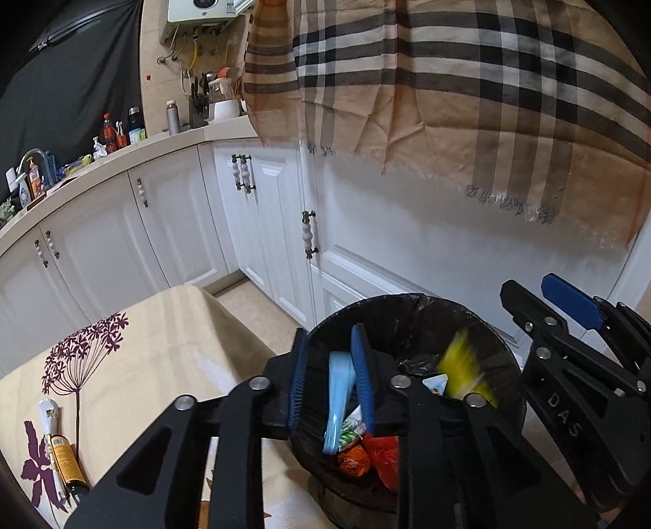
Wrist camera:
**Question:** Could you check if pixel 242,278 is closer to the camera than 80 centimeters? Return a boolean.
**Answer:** false

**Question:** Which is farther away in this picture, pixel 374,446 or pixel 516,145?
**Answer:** pixel 374,446

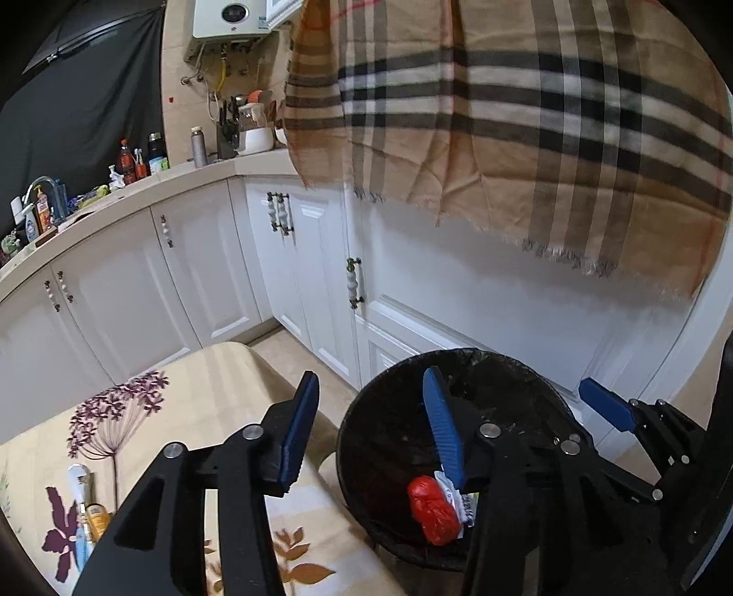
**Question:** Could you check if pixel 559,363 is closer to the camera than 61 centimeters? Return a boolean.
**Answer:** true

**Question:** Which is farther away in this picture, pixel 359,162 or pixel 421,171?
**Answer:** pixel 359,162

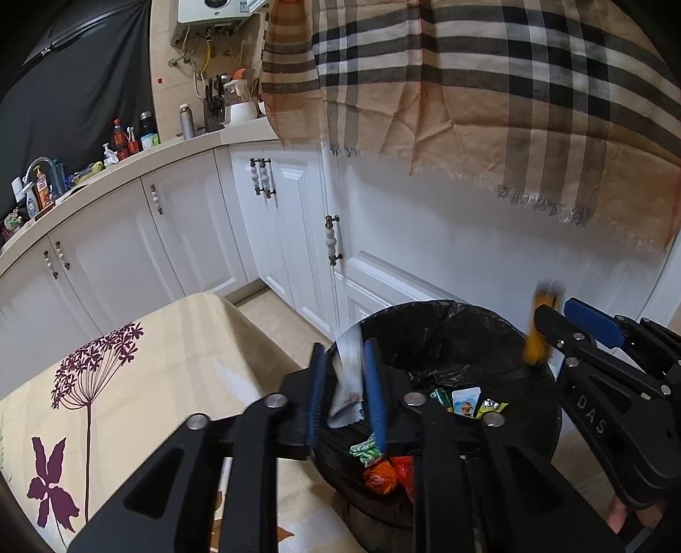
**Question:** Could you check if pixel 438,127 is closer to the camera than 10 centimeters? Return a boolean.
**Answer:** false

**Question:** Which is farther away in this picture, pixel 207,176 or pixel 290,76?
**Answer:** pixel 207,176

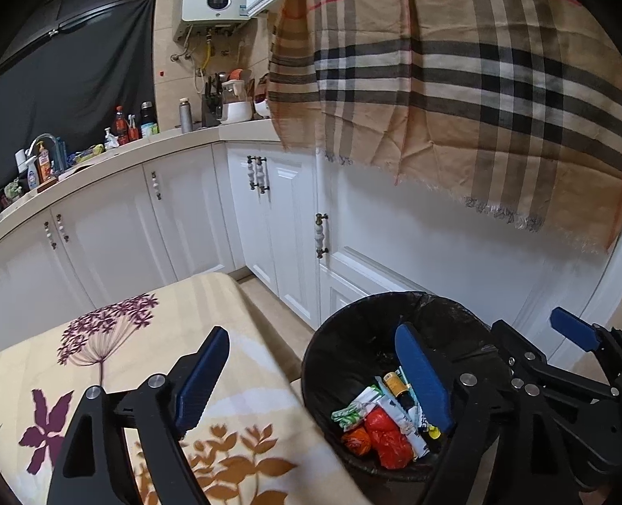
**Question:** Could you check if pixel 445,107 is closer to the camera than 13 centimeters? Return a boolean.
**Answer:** false

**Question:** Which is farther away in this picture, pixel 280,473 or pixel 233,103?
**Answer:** pixel 233,103

